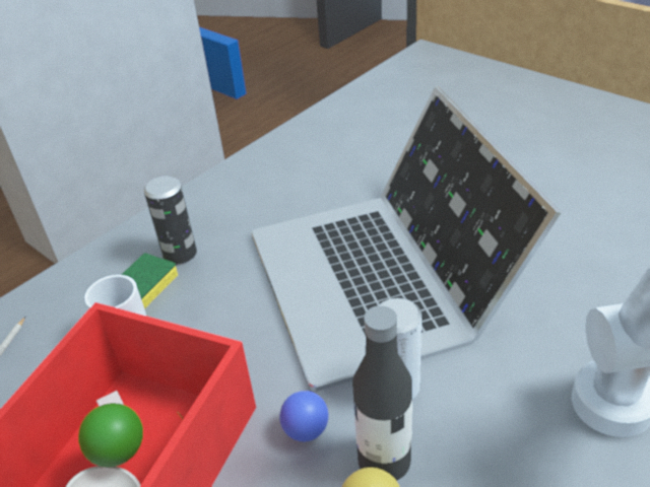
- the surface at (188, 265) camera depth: 1062 millimeters.
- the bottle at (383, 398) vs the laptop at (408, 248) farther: The laptop.
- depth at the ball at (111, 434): 715 millimeters.
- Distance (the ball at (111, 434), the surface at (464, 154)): 574 millimeters.
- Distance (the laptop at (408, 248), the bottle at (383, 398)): 401 millimeters.
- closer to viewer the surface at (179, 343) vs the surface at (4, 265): The surface at (179, 343).
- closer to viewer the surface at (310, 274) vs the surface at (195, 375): The surface at (195, 375).
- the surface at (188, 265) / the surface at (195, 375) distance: 259 millimeters.
